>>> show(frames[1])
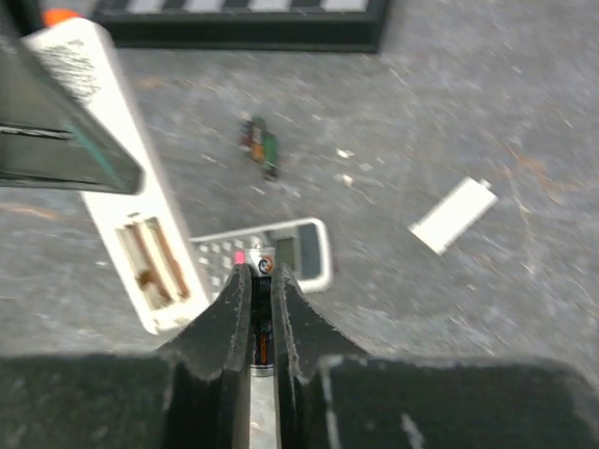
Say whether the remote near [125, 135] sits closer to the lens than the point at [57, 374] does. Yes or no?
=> No
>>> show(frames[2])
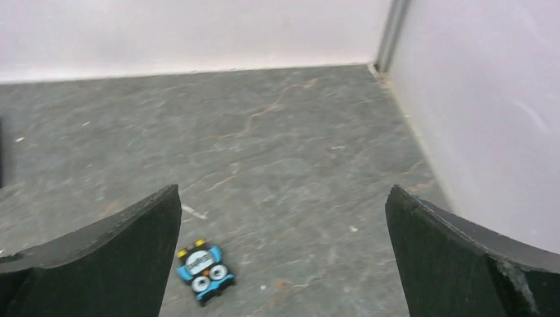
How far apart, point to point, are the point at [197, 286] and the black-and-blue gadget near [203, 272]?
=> About 0.017 m
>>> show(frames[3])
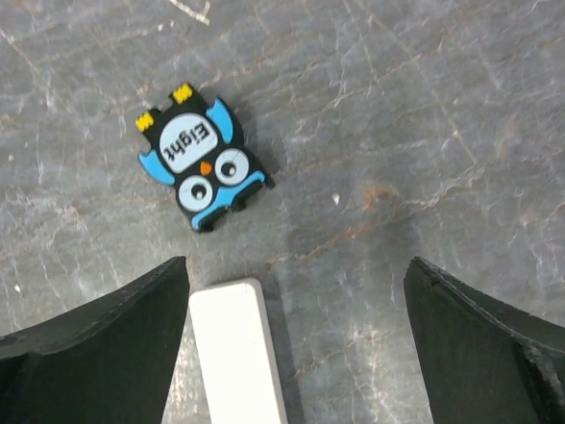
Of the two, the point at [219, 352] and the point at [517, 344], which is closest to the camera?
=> The point at [517, 344]
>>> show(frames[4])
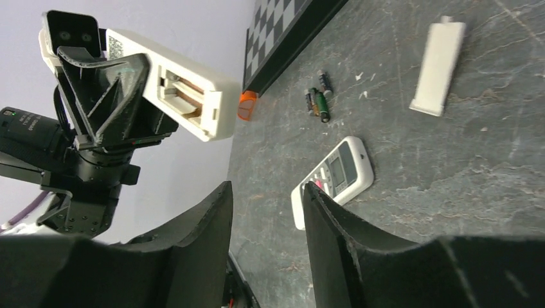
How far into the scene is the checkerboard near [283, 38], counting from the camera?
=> About 0.405 m
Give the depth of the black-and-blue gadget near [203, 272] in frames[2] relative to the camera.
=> About 0.418 m
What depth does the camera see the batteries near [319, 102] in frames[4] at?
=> About 0.342 m
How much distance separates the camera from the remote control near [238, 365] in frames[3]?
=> About 0.207 m
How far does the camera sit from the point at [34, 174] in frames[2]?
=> About 0.524 m
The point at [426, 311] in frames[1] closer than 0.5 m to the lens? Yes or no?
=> Yes
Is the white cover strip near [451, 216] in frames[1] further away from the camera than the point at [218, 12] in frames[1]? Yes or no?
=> No
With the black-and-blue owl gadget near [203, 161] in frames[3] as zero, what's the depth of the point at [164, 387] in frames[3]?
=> About -0.091 m
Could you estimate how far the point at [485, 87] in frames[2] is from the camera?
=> About 0.474 m
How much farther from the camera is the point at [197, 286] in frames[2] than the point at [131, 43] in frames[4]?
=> 0.214 m
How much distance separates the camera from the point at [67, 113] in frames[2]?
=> About 0.609 m
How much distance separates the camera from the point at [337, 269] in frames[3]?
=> About 0.224 m
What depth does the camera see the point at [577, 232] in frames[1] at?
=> About 0.312 m
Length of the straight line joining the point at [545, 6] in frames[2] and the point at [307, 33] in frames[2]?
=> About 0.409 m
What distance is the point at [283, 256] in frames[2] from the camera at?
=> About 0.455 m
